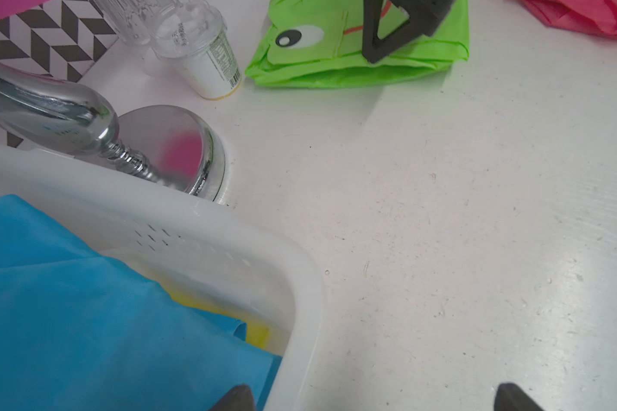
Operator: remaining fingertip advance to the white perforated basket @ column 306, row 273? Round it. Reply in plain English.
Robot: Looks like 2 in.
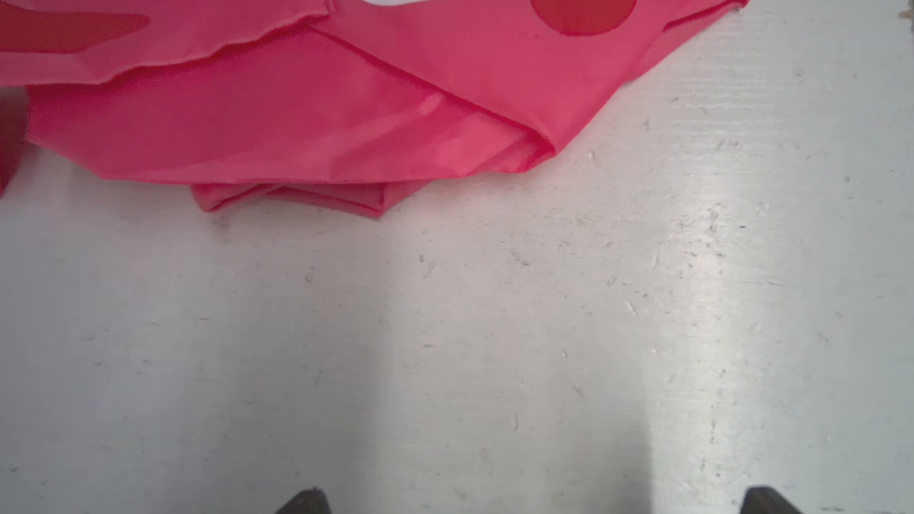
Operator: remaining fingertip advance to the pink raincoat @ column 330, row 44? Round it. Reply in plain English.
Robot: Looks like 4 in.
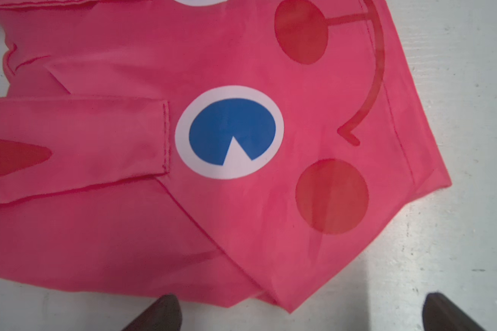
Operator: remaining fingertip advance to the pink raincoat @ column 237, row 62? Round it. Reply in plain English.
Robot: Looks like 4 in.
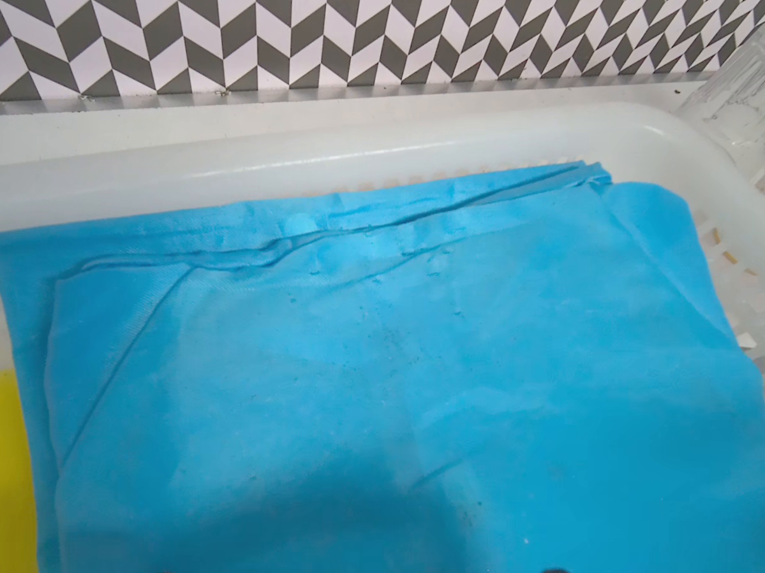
Operator: remaining fingertip advance to the blue raincoat @ column 385, row 394? Round it. Reply in plain English.
Robot: Looks like 2 in.
